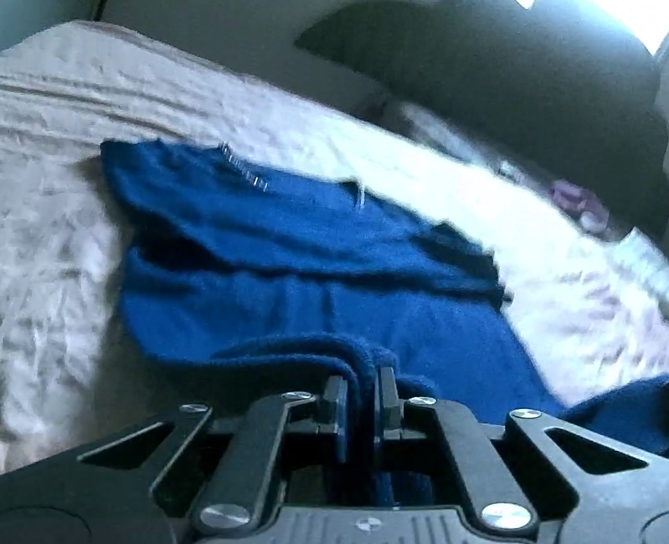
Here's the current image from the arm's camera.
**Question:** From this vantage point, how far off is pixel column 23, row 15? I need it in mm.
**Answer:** It's 928 millimeters away.

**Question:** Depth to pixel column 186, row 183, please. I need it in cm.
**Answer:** I'd estimate 44.2 centimeters.

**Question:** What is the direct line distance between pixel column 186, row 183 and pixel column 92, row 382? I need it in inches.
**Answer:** Around 9.6 inches.

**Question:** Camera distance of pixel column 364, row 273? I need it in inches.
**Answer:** Roughly 18.3 inches from the viewpoint.

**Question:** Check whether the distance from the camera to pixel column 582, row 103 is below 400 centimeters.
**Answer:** yep

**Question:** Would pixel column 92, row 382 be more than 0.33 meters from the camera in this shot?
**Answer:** nope

